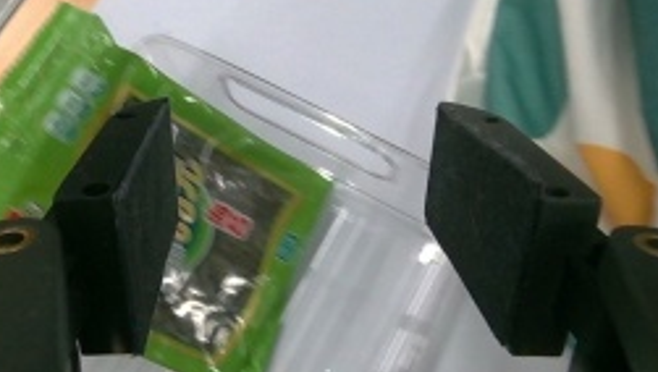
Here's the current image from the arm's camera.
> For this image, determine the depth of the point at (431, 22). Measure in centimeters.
~32.2 cm
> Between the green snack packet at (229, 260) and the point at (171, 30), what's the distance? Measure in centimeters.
~15.3 cm
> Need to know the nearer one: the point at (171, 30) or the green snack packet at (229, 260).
the green snack packet at (229, 260)
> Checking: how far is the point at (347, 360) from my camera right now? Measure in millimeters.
~271 mm
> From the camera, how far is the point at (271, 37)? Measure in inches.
~12.6 in
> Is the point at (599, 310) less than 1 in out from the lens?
no
